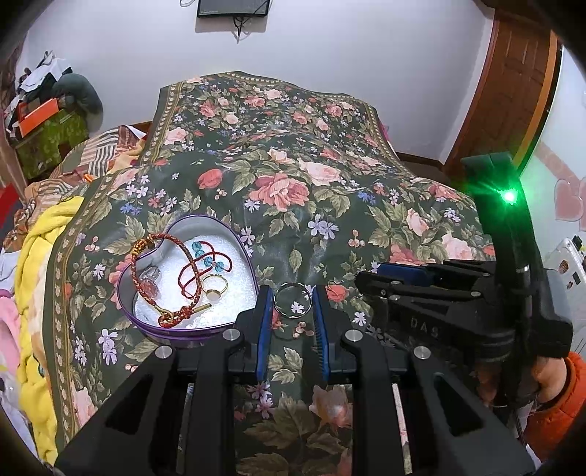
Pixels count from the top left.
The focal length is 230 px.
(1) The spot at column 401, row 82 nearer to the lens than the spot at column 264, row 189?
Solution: Nope
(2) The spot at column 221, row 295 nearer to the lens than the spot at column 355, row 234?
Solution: Yep
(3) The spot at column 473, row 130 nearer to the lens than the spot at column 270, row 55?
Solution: Nope
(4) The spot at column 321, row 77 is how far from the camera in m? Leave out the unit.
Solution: 1.217
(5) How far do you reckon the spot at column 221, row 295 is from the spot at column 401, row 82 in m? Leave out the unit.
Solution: 1.882
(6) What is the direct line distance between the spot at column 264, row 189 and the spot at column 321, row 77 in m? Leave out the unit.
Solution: 1.429
